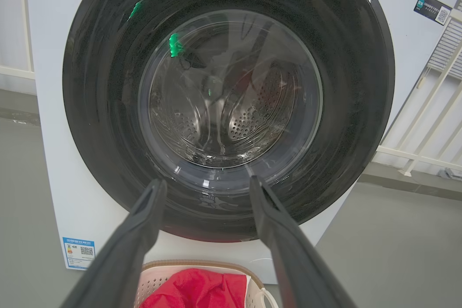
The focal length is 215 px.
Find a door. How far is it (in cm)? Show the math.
Position in the image: (350, 103)
Endpoints: (66, 117), (388, 117)
Apparent size = 388 - 66 = 322 px
True size ~ 44.5 cm
Distance = focal length * true size / apparent size = 215 * 44.5 / 322 = 29.7 cm
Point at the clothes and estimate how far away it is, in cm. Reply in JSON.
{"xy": [196, 290], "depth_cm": 39.9}
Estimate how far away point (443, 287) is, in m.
0.66
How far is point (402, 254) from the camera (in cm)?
76.3
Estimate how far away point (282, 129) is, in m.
0.38
